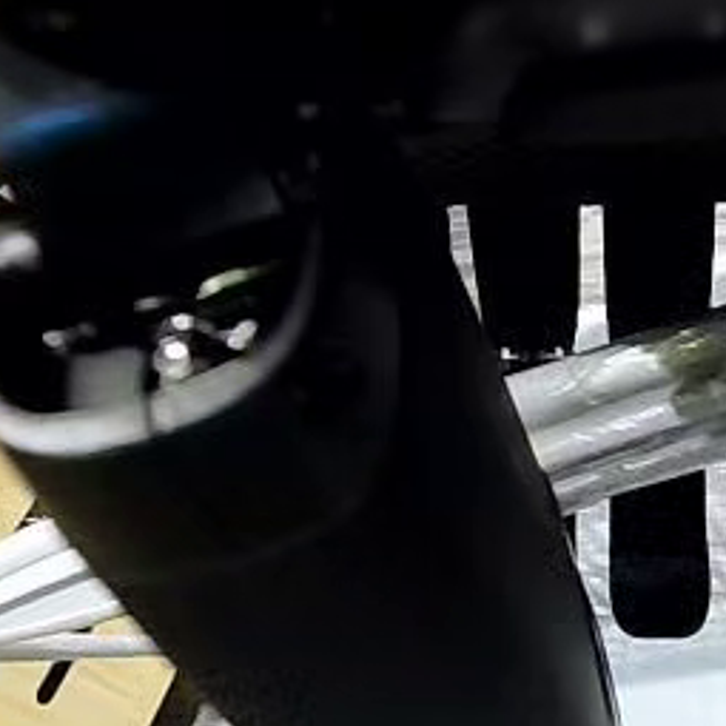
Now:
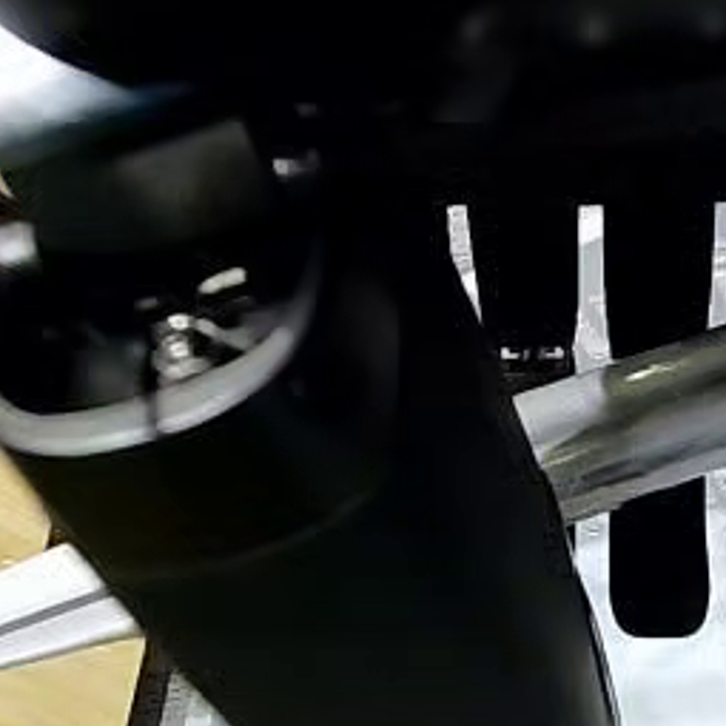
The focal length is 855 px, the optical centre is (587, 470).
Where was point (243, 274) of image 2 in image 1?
on the gripper
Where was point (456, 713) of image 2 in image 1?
on the gripper
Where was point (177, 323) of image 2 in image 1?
on the gripper
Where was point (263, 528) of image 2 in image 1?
on the gripper
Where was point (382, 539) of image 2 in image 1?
on the gripper
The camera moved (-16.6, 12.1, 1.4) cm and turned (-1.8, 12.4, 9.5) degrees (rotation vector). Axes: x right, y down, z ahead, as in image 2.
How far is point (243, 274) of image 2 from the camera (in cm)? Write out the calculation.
Match in image 1: it moves with the camera, so can't triangulate
Depth by eye ≈ 5.6 cm
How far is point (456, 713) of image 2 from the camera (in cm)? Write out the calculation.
Match in image 1: it moves with the camera, so can't triangulate
Depth by eye ≈ 7.1 cm
